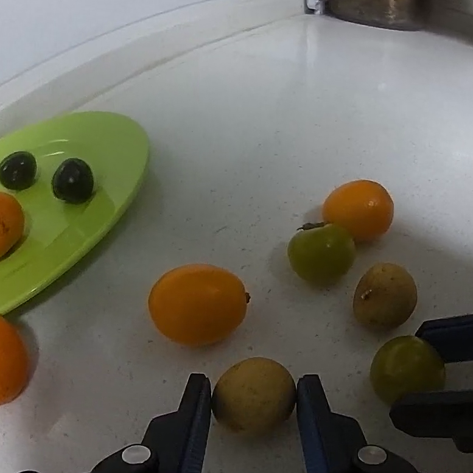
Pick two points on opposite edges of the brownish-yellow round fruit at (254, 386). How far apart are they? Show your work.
Real span ≈ 2.5 cm
Edges: (254, 357), (254, 436)
Apparent span = 436 - 357 = 79 px
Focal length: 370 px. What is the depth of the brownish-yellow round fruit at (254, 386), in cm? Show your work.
Distance from the camera = focal length × real span / apparent span = 370 × 2.5 / 79 = 11.7 cm
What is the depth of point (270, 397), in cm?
11.2
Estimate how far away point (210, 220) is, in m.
0.20
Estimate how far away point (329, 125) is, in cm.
25.9
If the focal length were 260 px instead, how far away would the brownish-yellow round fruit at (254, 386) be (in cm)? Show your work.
Distance from the camera = focal length × real span / apparent span = 260 × 2.5 / 79 = 8.2 cm
